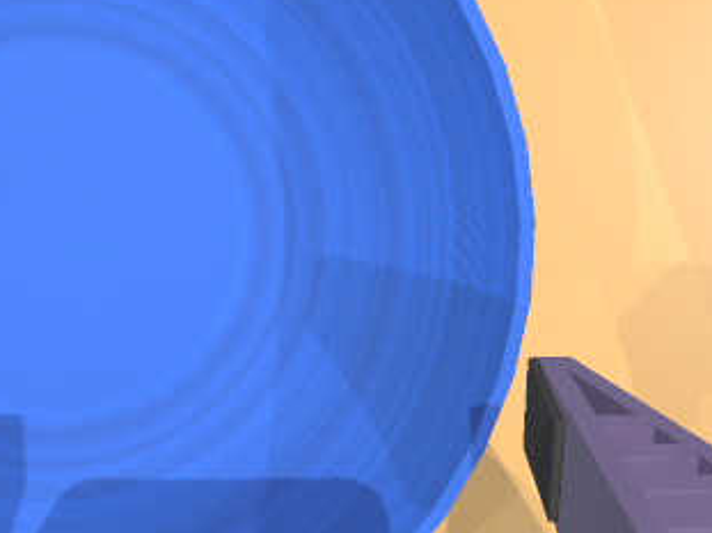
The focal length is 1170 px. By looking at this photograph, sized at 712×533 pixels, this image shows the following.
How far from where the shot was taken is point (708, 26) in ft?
0.896

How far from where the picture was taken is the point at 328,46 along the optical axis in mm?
235

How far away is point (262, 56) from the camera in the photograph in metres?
0.238

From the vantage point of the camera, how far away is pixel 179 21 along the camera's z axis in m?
0.236

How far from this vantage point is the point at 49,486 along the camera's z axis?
0.783 feet

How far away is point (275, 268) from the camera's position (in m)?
0.248

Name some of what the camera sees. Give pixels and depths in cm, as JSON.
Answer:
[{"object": "bowl", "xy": [42, 186], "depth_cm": 23.3}]
